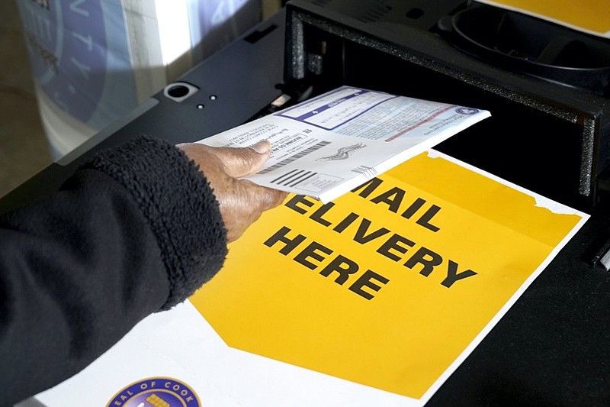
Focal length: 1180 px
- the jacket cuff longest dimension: 13 cm
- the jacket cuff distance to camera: 95 cm
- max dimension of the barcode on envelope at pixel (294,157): 7 cm
